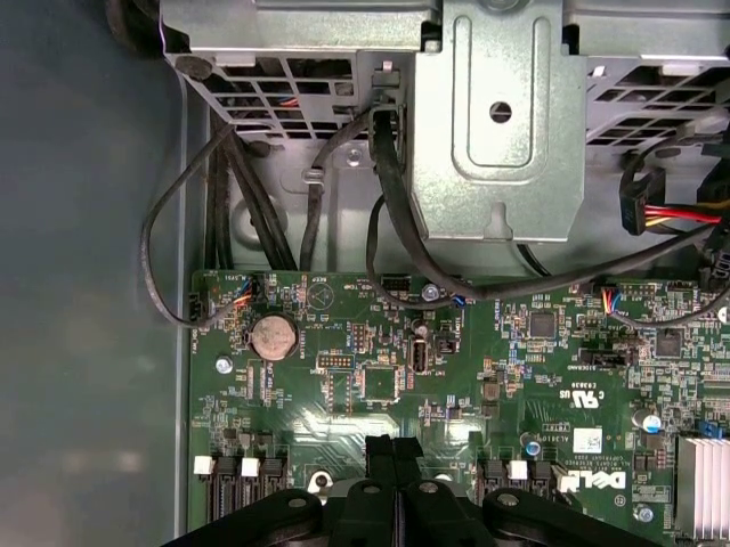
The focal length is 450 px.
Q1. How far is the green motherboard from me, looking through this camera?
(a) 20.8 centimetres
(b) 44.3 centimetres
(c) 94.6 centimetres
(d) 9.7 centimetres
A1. a

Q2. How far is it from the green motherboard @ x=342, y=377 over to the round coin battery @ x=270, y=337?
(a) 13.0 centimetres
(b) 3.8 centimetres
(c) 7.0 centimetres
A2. b

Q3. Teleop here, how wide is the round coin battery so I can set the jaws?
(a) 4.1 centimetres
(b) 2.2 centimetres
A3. b

